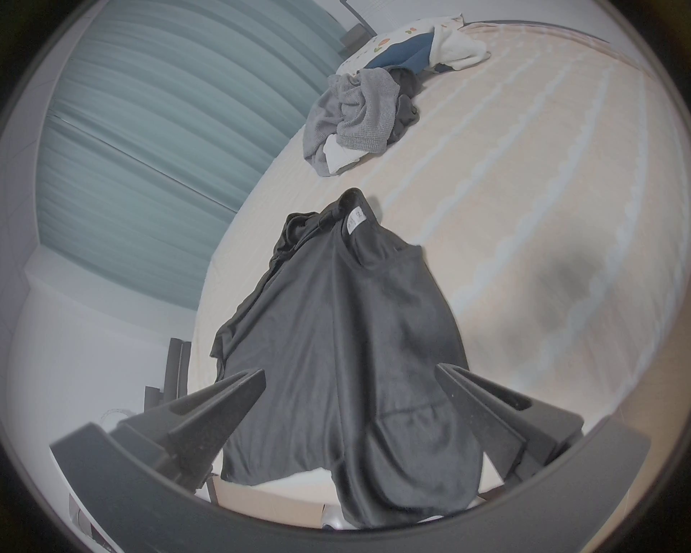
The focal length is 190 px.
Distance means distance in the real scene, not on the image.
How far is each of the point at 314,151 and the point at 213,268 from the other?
3.519 feet

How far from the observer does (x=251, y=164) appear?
4.073 ft

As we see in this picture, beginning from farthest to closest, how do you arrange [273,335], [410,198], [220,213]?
[220,213] → [273,335] → [410,198]

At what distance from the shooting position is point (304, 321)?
0.815 feet

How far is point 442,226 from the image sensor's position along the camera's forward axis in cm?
15.9

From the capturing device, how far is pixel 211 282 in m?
0.94

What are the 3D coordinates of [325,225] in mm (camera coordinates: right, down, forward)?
(-28, -74, 266)

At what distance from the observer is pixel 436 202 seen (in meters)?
0.17

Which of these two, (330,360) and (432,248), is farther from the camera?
(330,360)

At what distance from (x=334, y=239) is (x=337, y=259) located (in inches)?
1.36

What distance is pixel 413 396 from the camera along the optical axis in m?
0.13

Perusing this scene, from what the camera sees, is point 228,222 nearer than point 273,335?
No

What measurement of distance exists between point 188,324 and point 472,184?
114.28 inches

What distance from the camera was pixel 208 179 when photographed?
118.7cm

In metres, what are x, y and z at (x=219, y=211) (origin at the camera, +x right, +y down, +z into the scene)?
(-1.107, -0.572, 1.409)

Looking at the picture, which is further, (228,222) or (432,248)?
(228,222)

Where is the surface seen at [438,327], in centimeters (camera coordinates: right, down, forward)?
(7.3, 4.0, 13.5)

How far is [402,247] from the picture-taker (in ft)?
0.60

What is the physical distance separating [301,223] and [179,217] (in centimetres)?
178.8

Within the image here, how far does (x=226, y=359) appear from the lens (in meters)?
0.41

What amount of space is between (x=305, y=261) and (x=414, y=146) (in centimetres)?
23.7

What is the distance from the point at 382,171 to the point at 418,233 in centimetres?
13.4

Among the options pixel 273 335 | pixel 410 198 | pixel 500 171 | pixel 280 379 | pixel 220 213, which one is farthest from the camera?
pixel 220 213
